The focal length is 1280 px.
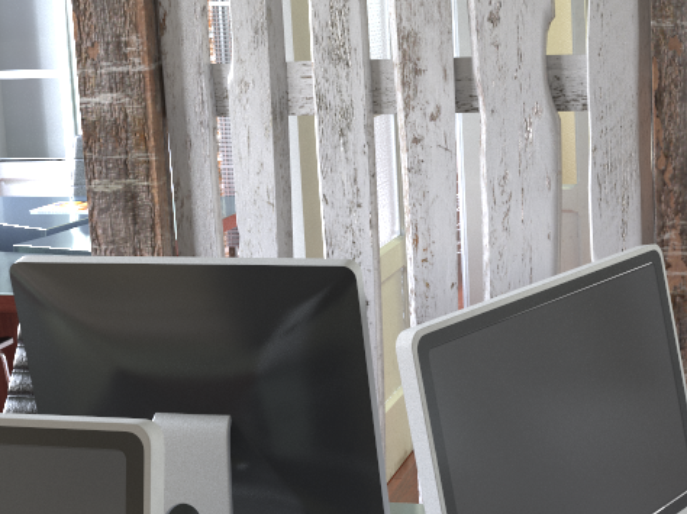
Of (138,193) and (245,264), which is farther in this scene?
(138,193)

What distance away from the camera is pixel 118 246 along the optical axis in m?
2.99

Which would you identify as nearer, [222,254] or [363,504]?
[363,504]

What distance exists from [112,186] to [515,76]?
0.95m

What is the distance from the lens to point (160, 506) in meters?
1.09

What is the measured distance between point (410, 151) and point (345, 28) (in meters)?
0.30

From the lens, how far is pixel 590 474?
1.47 metres

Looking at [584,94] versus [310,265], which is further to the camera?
[584,94]

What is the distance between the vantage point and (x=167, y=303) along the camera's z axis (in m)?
1.70

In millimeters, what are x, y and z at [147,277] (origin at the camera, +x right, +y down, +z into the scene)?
(-250, 24, 1701)

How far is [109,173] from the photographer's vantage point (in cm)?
296

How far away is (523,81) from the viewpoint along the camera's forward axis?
2.64 metres

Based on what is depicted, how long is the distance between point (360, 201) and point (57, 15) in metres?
4.15

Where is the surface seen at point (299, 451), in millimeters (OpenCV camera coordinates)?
(-55, 250, 1713)

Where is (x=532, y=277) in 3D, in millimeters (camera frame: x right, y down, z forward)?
(403, 44, 2726)

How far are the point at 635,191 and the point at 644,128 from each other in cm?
13

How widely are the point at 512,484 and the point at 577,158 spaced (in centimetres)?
374

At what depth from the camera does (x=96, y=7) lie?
113 inches

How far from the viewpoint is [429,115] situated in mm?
2723

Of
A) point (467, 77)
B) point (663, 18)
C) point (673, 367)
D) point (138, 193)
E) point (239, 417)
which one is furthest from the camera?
point (138, 193)

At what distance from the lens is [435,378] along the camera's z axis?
1.30 m

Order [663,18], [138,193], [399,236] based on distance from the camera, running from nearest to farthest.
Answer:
1. [663,18]
2. [138,193]
3. [399,236]

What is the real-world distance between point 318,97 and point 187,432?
122cm
